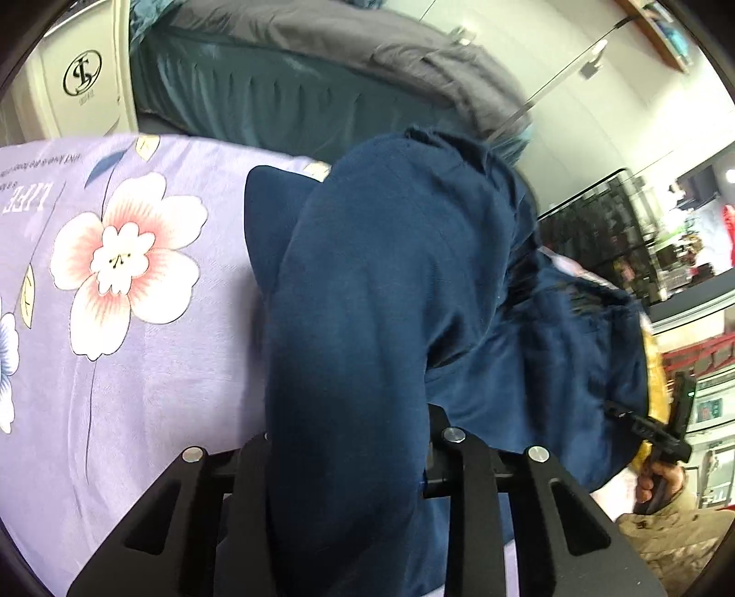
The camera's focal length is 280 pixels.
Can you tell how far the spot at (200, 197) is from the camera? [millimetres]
205 millimetres
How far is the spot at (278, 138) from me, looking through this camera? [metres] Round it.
0.77 metres
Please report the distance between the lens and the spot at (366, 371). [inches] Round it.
3 inches
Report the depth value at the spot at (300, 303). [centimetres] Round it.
8 centimetres
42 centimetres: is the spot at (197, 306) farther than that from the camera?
No
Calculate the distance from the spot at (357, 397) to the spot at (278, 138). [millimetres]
950 millimetres
